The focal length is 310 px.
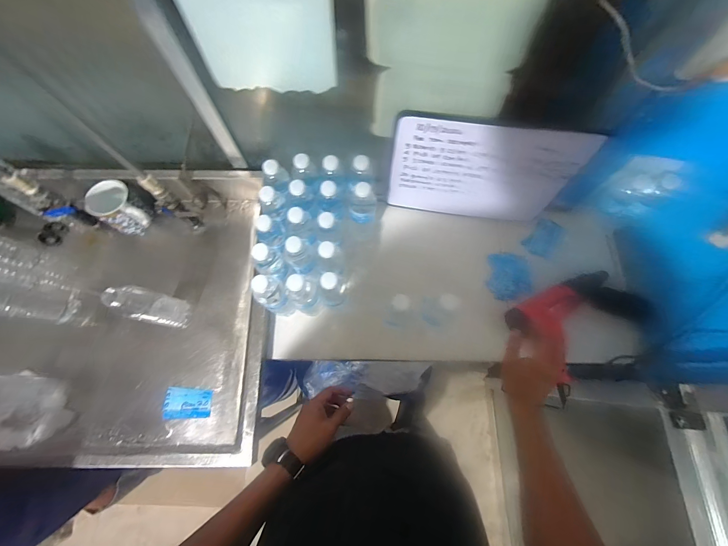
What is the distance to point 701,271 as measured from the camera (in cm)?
60.2

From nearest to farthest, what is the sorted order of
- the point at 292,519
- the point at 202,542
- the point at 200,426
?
the point at 202,542, the point at 292,519, the point at 200,426

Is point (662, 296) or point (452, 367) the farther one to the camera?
point (452, 367)

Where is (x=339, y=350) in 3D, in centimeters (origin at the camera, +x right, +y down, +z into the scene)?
(-5.6, 17.4, 69.4)

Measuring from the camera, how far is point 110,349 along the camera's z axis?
68.6 cm

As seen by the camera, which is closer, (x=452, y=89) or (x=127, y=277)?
(x=452, y=89)

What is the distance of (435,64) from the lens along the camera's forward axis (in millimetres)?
499

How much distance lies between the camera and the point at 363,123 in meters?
0.716

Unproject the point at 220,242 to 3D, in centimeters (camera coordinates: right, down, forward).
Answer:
(-35.5, -7.7, 77.1)

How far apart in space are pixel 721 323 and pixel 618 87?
45.8 centimetres

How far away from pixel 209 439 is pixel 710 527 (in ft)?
2.884

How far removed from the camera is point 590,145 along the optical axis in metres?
0.583

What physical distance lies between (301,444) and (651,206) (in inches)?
34.34

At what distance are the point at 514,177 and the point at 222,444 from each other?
828 mm

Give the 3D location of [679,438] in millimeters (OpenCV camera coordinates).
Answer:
(559, 294, 552)

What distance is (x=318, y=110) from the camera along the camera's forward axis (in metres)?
0.673

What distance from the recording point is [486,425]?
1384 mm

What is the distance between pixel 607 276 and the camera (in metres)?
0.728

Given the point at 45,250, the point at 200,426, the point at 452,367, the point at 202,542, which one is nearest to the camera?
the point at 202,542

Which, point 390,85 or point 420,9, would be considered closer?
point 420,9

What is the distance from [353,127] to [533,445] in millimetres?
709

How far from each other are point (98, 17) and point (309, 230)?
72.5cm

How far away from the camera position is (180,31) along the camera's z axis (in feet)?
1.454
